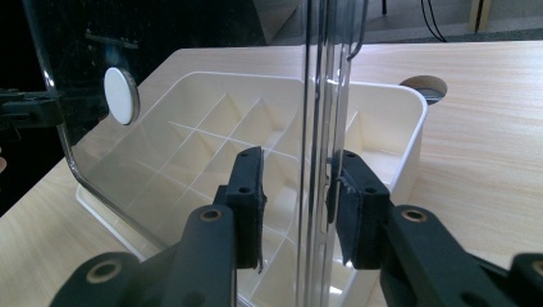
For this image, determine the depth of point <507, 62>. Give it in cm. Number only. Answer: 27.5
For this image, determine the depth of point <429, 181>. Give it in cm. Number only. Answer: 23.0
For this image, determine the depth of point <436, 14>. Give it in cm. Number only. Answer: 137.8
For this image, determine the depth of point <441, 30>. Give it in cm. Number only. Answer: 129.5
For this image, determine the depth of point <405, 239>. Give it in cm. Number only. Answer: 6.2
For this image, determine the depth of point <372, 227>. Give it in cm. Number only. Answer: 7.5
